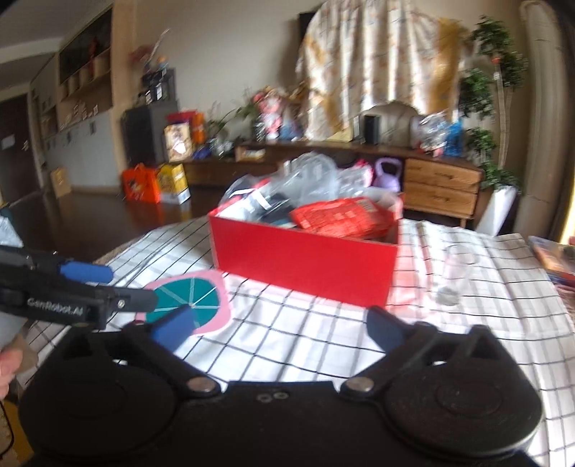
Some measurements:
Operator: Which is at less depth: the spot at pixel (276, 73) or the spot at pixel (130, 99)?
Robot: It's the spot at pixel (276, 73).
Operator: Which is at less depth: the spot at pixel (219, 142) or the spot at pixel (404, 256)?
Robot: It's the spot at pixel (404, 256).
Operator: What depth does the camera see the spot at pixel (188, 202) at?
Robot: The camera is 2.16 meters from the spot at pixel (188, 202).
Operator: Looking at this photo, what's the depth of the spot at pixel (230, 75)?
Robot: 1.89 meters, roughly.
Operator: how far away is the spot at pixel (233, 158) from the camera in this shot
Robot: The depth is 1.92 meters.
